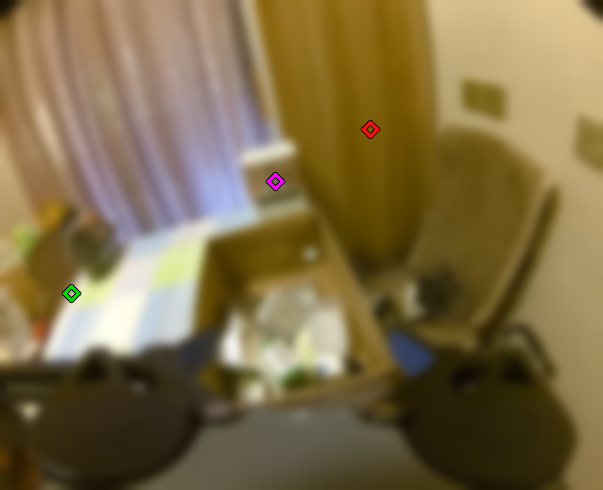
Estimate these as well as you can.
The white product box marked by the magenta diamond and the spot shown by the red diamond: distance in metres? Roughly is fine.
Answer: 0.35 m
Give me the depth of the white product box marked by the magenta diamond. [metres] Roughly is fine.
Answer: 0.65 m
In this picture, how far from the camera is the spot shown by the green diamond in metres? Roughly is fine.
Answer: 0.66 m
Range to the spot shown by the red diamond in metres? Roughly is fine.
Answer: 0.76 m
